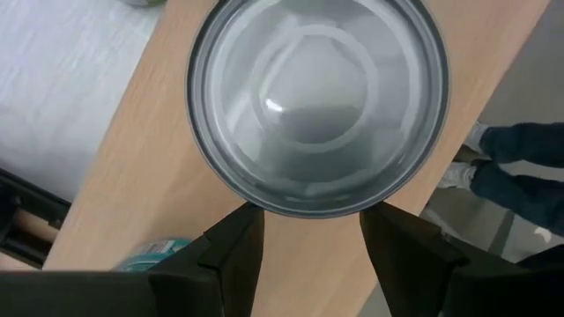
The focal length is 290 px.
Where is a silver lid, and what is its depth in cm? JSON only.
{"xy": [318, 77], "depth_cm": 9.3}
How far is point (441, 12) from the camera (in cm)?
16.8
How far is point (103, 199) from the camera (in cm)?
17.1
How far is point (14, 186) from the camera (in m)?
0.295
